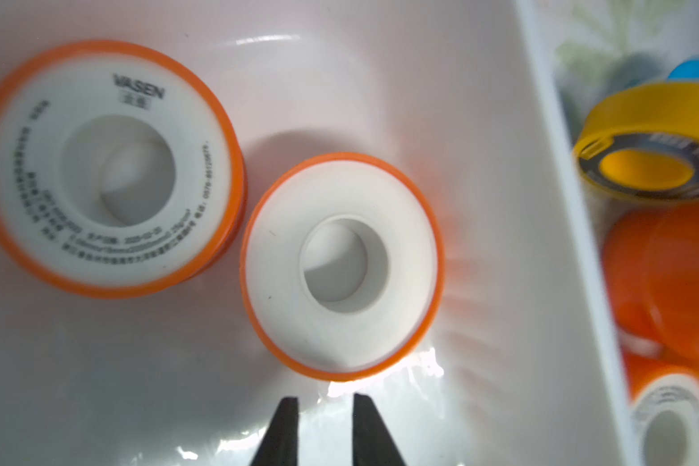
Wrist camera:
(1) Please identify which of the plain orange roll seen at [678, 426] and the printed orange roll seen at [109, 167] is closest to the gripper fingertips.
Solution: The printed orange roll.
